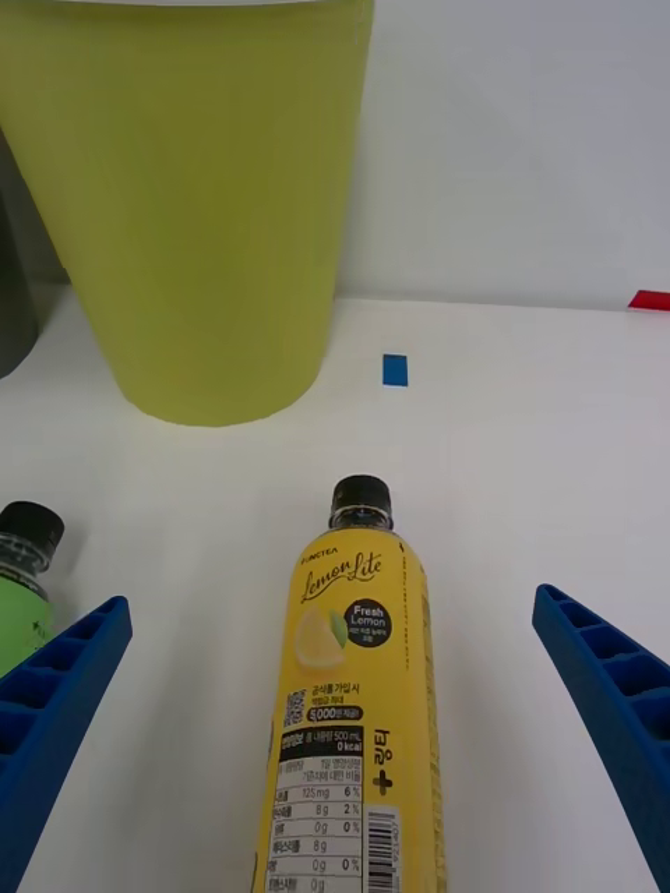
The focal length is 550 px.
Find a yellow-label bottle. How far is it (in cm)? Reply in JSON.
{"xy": [355, 698], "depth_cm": 18.9}
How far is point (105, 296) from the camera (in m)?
0.30
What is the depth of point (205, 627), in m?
0.27
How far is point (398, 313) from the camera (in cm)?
46.8
